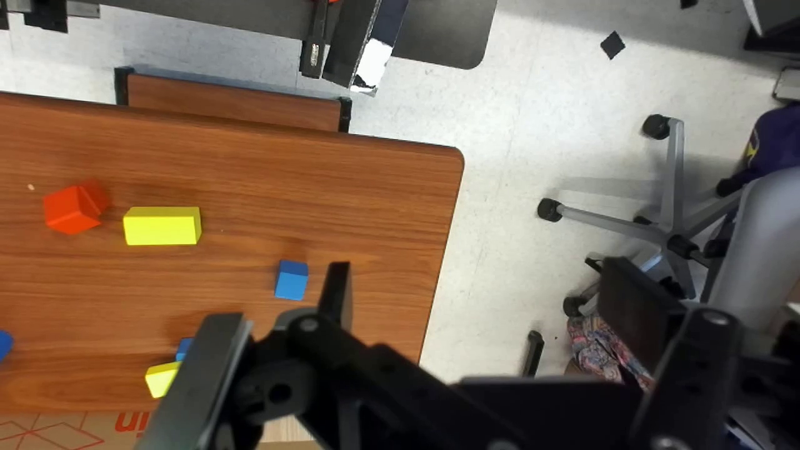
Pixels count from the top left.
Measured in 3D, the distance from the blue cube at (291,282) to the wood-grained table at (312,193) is 3.6 inches.
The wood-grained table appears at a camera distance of 18.2 inches.
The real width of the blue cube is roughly 1.2 inches.
